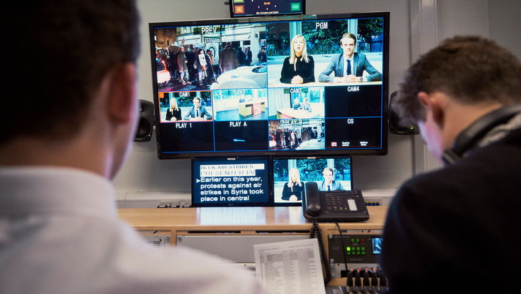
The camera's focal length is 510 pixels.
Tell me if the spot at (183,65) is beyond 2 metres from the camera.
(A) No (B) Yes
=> (B) Yes
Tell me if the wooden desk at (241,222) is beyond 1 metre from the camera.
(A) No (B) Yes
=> (B) Yes
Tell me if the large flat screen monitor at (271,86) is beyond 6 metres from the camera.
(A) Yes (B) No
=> (B) No
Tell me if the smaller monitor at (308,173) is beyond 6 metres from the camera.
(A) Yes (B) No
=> (B) No
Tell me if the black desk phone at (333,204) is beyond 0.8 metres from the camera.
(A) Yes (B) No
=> (A) Yes
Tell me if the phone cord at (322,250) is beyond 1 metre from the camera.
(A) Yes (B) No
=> (A) Yes
